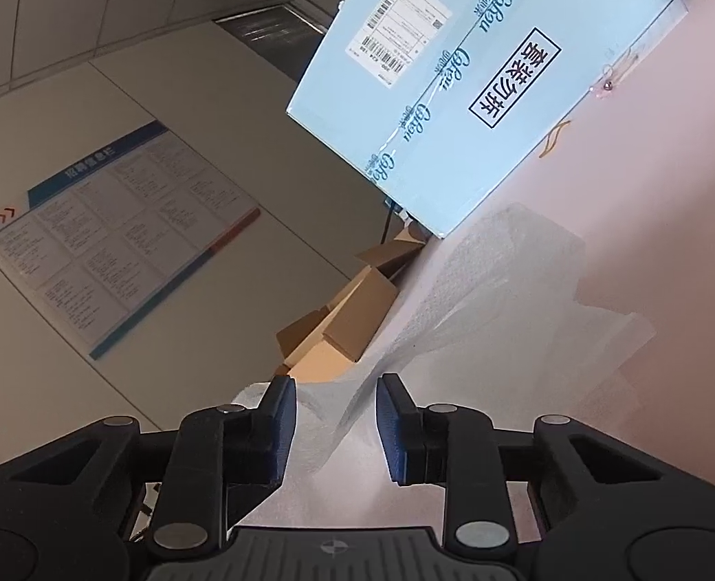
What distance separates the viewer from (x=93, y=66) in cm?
244.8

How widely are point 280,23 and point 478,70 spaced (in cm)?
394.9

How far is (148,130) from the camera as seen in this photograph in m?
2.412

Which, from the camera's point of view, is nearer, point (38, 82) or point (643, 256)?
point (643, 256)

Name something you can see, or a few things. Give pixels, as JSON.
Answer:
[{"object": "bag", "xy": [490, 300]}]

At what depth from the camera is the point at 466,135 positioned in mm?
583

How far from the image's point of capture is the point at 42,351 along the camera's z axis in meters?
1.595

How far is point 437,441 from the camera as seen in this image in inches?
3.76

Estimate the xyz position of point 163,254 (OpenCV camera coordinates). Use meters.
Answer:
(-0.828, -0.151, 2.085)

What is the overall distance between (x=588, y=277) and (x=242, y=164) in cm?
261.0

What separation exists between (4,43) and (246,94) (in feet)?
5.108

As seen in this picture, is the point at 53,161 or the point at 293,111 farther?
the point at 53,161

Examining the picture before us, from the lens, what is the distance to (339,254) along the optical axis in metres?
2.652

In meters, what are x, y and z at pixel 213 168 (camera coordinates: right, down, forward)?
(-0.736, -0.625, 2.512)

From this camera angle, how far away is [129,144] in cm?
229.9

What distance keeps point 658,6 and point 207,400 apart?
1.844m

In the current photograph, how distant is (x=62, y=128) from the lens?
212.6 cm

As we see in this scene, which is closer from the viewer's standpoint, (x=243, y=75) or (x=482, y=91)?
(x=482, y=91)
